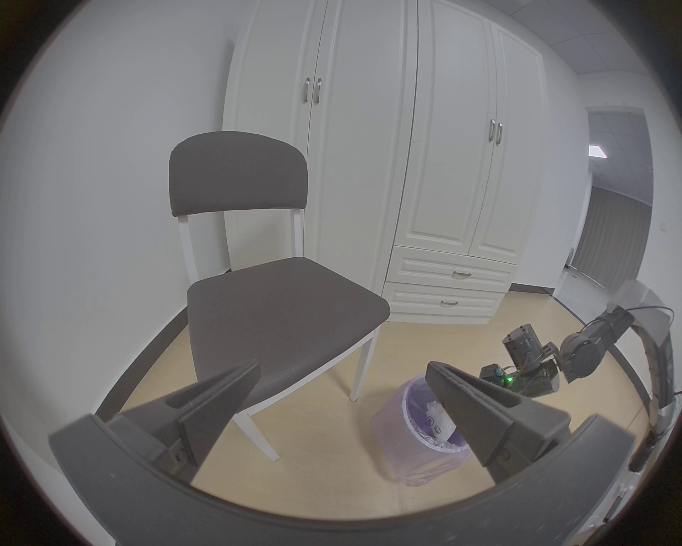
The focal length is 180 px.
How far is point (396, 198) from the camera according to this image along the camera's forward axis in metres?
0.709

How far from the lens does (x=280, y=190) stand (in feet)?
1.596

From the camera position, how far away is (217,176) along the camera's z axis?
1.174 ft

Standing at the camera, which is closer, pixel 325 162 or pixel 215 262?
pixel 325 162

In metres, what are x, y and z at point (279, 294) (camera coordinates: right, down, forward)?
(-0.135, 0.044, 0.395)

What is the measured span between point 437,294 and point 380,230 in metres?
0.472

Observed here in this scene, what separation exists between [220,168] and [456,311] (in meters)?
1.233

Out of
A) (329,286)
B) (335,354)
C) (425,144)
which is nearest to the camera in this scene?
(335,354)

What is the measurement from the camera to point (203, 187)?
34.3 centimetres

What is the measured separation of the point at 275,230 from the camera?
784 millimetres

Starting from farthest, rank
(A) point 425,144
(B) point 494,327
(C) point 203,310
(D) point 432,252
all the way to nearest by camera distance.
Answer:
(B) point 494,327 → (D) point 432,252 → (A) point 425,144 → (C) point 203,310

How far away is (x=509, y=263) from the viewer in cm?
79.8

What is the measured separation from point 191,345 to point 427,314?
3.454 feet

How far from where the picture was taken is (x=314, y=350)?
271 millimetres

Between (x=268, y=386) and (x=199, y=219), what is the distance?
3.282ft

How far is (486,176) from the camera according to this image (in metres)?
0.629

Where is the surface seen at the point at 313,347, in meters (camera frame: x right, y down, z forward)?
(-0.042, 0.115, 0.275)

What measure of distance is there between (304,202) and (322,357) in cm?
46.9

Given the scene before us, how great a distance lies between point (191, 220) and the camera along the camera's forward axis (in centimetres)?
76.3

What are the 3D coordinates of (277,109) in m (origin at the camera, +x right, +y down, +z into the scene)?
(-0.247, -0.652, 0.555)

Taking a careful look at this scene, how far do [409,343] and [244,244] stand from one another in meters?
0.950

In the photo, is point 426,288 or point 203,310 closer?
point 203,310
